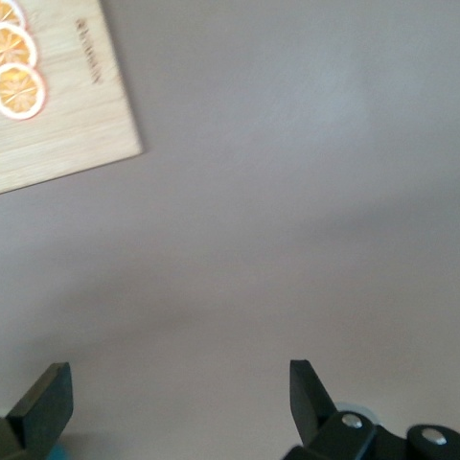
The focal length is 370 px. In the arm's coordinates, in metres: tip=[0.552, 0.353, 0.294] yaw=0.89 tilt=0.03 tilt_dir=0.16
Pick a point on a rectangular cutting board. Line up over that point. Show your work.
Rectangular cutting board: pixel (82, 129)
Where the gripper would land: (189, 247)
Error right in the picture ≈ -0.118 m
Error up in the picture ≈ 0.139 m
Picture right, in the arm's axes = (cos(yaw), sin(yaw)) = (cos(0.89), sin(0.89)) = (0.629, 0.777)
Picture up, in the arm's axes = (-sin(yaw), cos(yaw)) = (-0.777, 0.629)
Move = error right * picture right + error up * picture up = -0.118 * (0.629, 0.777) + 0.139 * (-0.777, 0.629) = (-0.182, -0.004) m
Target = tip + move = (0.552, 0.353) + (-0.182, -0.004) = (0.370, 0.349) m
Distance to move = sqrt((-0.182)^2 + (-0.004)^2) = 0.182 m
Lined up before moving (within 0.02 m)? 0.182 >= 0.02, so no
